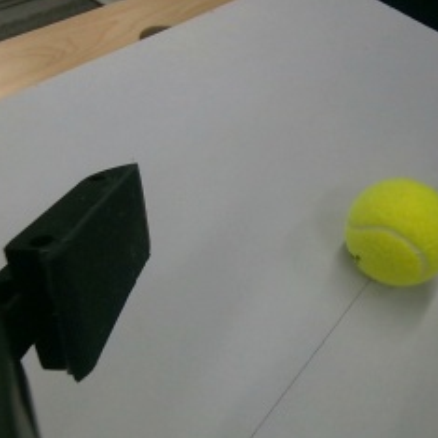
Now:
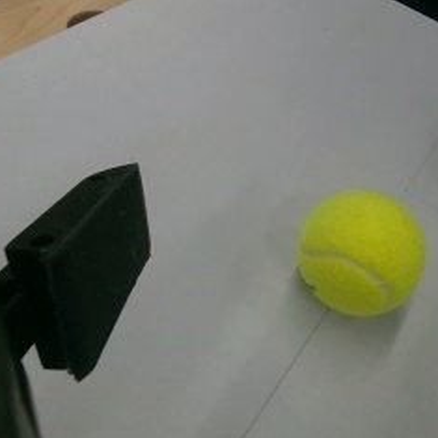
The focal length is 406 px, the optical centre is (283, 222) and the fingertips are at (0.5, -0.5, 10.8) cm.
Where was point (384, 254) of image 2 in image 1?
[423, 227]
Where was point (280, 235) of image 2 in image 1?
[324, 219]
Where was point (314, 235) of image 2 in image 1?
[361, 212]
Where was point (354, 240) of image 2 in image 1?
[397, 215]
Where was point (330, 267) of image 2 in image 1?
[376, 237]
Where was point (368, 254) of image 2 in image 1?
[409, 226]
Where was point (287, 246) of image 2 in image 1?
[332, 228]
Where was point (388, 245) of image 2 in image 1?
[426, 220]
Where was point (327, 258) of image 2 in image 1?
[373, 230]
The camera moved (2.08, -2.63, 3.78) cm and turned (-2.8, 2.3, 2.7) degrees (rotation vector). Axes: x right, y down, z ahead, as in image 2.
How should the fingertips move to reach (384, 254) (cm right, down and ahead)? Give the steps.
Match in image 1: (423, 227)
Lens distortion: small
Without the rotation = (423, 227) rotated by (2.8, -2.3, -2.7) degrees = (405, 201)
Parallax in y = 201 - 254 = -53 px
Pixels from centre = 201 - 222 = -21 px
Depth = (focal length * move down - pixels from centre * move ahead) / parallax = (406 * (-2.63) - (-21) * 3.78) / (-53) = (-1067.78 - (-79.38)) / (-53) = -988.4 / (-53) = 18.6 cm
Right of the camera = (x - centre x) * depth / focal length = (384 - 283) * 18.6 / 406 = 4.6 cm
Down from the camera = (y - centre y) * depth / focal length = (254 - 222) * 18.6 / 406 = 1.5 cm
Offset = (right, down, depth) - fingertips = (4.6, 1.5, 18.6) - (0.5, -0.5, 10.8) = (4.1, 2.0, 7.8) cm
Is that point where the fingertips would close? no
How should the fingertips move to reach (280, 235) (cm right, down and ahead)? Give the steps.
Match in image 1: (324, 219)
Lens distortion: small
Without the rotation = (324, 219) rotated by (2.8, -2.3, -2.7) degrees = (307, 198)
Parallax in y = 198 - 235 = -37 px
Pixels from centre = 198 - 222 = -24 px
Depth = (focal length * move down - pixels from centre * move ahead) / parallax = (406 * (-2.63) - (-24) * 3.78) / (-37) = (-1067.78 - (-90.72)) / (-37) = -977.06 / (-37) = 26.4 cm
Right of the camera = (x - centre x) * depth / focal length = (280 - 283) * 26.4 / 406 = -0.2 cm
Down from the camera = (y - centre y) * depth / focal length = (235 - 222) * 26.4 / 406 = 0.8 cm
Offset = (right, down, depth) - fingertips = (-0.2, 0.8, 26.4) - (0.5, -0.5, 10.8) = (-0.7, 1.3, 15.6) cm
Is that point where the fingertips would close? no
